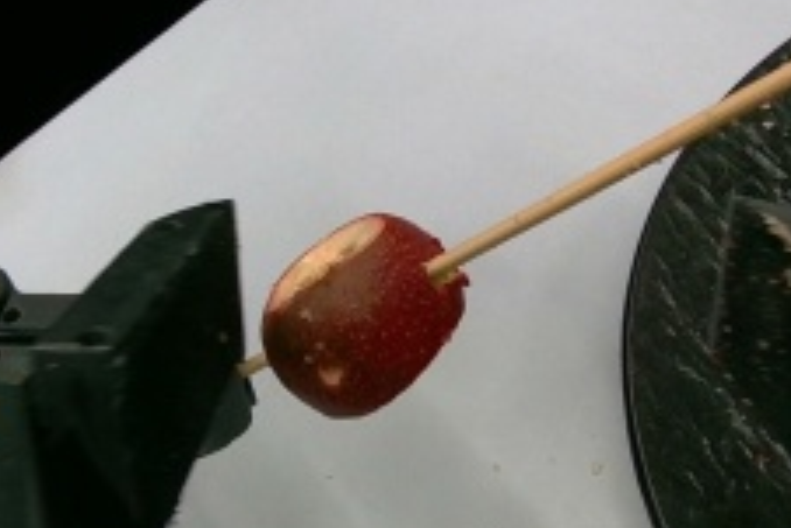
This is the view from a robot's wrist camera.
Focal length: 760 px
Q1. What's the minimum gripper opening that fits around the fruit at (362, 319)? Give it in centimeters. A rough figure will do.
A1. about 3 cm

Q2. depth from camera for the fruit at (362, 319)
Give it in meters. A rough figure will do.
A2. about 0.10 m

